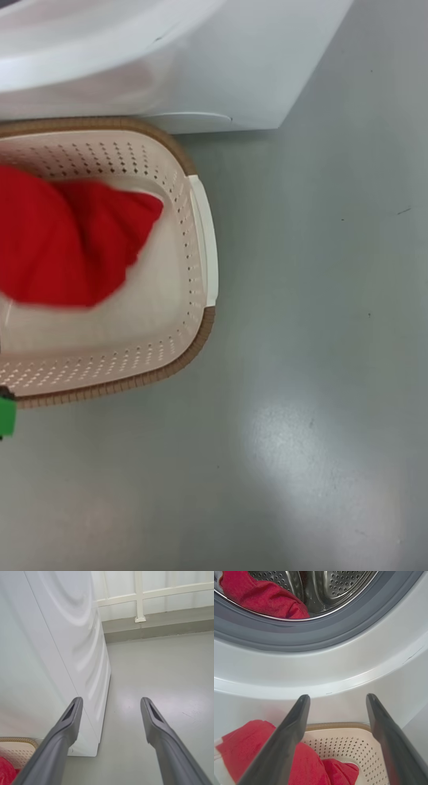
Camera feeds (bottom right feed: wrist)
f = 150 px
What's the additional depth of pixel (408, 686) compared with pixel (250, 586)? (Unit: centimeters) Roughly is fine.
4

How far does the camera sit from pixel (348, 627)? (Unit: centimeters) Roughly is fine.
19

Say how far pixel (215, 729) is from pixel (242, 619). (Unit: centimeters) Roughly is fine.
24

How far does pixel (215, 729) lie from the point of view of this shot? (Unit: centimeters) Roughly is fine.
32

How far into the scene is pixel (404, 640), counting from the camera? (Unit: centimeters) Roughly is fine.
20

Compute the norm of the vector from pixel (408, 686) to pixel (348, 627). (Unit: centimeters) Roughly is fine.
17

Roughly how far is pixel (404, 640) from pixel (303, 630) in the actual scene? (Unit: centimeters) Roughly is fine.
15

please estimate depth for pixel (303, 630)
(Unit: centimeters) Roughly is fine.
21

